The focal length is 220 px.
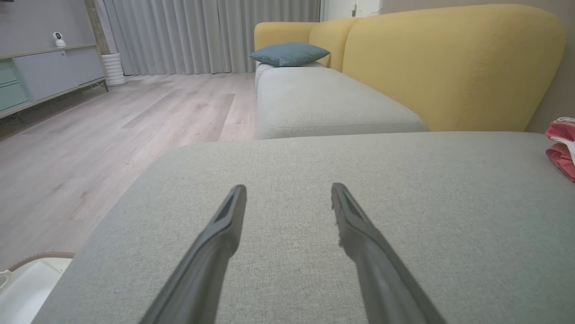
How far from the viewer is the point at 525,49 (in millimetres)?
551

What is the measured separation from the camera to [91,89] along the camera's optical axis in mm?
2550

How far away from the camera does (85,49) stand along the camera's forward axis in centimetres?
207.5

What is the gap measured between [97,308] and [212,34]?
380.3 cm

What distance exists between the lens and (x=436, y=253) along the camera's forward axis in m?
0.24

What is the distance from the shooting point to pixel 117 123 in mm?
1596

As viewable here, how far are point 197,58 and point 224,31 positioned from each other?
0.57 metres

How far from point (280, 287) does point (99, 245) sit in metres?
0.24

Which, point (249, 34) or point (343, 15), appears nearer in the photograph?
point (343, 15)

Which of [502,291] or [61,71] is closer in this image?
[502,291]

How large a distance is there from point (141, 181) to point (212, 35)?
357.5cm

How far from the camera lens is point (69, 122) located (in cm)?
163.0

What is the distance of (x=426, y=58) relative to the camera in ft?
2.49

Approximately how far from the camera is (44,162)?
3.685 feet

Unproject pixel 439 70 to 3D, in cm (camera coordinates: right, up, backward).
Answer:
(50.2, 33.3, -70.9)

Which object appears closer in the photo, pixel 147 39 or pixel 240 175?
pixel 240 175

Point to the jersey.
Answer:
(562, 146)

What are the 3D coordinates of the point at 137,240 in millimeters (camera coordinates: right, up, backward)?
(-184, -85, -264)
